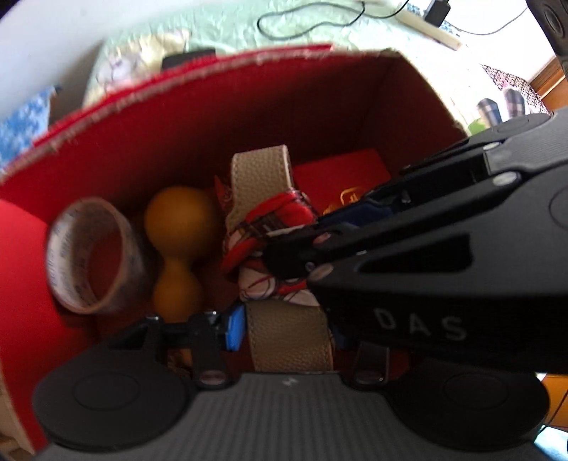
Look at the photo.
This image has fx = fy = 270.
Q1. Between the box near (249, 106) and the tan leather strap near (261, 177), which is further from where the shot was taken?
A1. the box

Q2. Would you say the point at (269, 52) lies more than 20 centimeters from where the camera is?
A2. no

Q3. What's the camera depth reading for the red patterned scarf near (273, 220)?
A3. approx. 11.7 centimeters

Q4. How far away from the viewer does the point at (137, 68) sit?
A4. approx. 25.2 centimeters

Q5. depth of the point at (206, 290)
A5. approx. 18.6 centimeters

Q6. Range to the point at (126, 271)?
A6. approx. 14.0 centimeters

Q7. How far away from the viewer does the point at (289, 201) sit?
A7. approx. 11.8 centimeters

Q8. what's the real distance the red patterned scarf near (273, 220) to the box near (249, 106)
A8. approx. 7.9 centimeters

